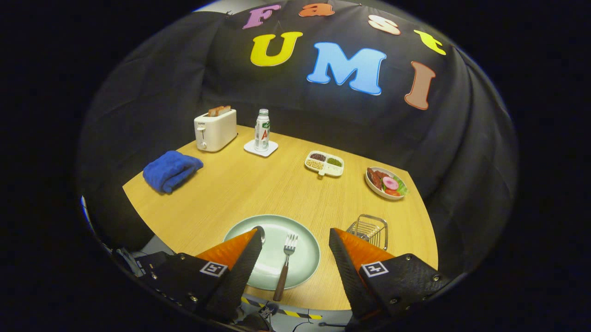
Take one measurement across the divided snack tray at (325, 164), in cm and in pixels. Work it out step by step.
True size ≈ 16.0 cm
Edge pixels: (306, 159), (343, 170)
Size in pixels = √((343 - 306)² + (170 - 159)²) = 39 px
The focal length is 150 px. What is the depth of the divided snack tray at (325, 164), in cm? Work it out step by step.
Distance from the camera = focal length · true size / size in pixels = 150 · 16.0 / 39 = 61.5 cm
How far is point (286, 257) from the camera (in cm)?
27.3
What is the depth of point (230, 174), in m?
0.491
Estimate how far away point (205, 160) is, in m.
0.544
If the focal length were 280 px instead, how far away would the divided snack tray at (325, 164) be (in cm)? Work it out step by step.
Distance from the camera = focal length · true size / size in pixels = 280 · 16.0 / 39 = 114.9 cm
